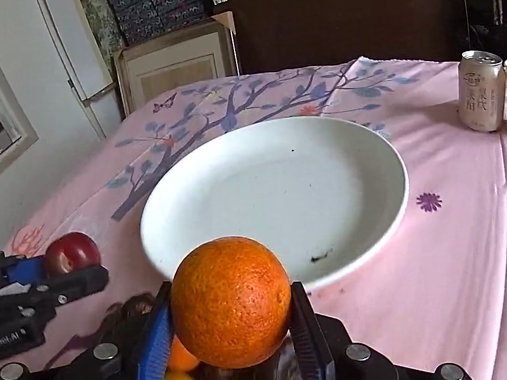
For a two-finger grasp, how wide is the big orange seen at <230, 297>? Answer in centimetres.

about 3.9 centimetres

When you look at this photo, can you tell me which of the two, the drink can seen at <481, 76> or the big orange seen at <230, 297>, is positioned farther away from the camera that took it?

the drink can

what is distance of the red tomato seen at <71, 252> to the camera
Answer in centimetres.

about 18.9 centimetres

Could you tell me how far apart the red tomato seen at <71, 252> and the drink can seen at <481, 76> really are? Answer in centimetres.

about 42.7 centimetres

